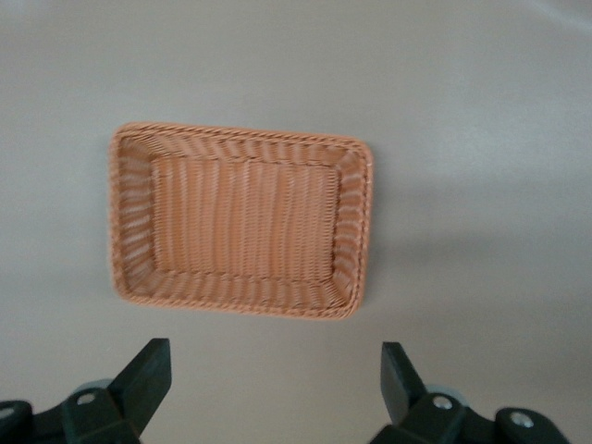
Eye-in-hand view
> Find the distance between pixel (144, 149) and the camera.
around 49.7 cm
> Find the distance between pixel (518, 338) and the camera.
around 55.9 cm
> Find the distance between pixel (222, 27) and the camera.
around 50.4 cm
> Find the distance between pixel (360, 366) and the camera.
around 56.7 cm
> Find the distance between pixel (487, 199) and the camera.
around 53.1 cm
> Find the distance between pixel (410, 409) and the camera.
around 10.9 cm
